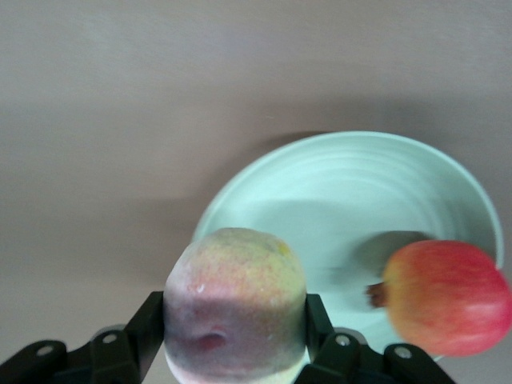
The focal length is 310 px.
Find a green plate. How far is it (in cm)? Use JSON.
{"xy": [336, 185], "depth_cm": 22.3}
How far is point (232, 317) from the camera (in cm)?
12.9
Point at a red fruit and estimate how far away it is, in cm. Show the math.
Location: (447, 298)
Edges: (402, 338), (490, 257)
Apparent span = √((490 - 402)² + (338 - 257)²) = 120 px
Real span ≈ 7.5 cm
Depth = focal length × real span / apparent span = 310 × 7.5 / 120 = 19.4 cm
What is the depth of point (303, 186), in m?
0.223
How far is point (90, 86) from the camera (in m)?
0.212
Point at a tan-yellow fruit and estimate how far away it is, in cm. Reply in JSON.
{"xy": [237, 303], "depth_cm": 13.0}
